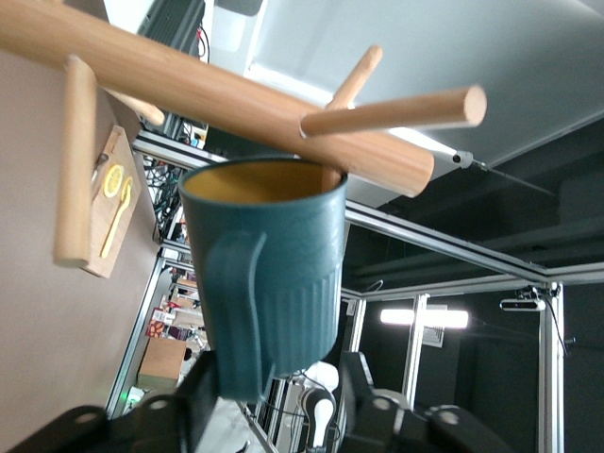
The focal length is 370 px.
> In the real world, how long is the cup? Use cm. Round it.
10
> Can you estimate how wide the cup actually is? Use cm. Round it.
6
> From the camera, how far is the handle at column 229, row 276? Use cm. Round it.
11
> Distance of the cutting board at column 118, row 150 from the lens? Use cm. Round it.
65
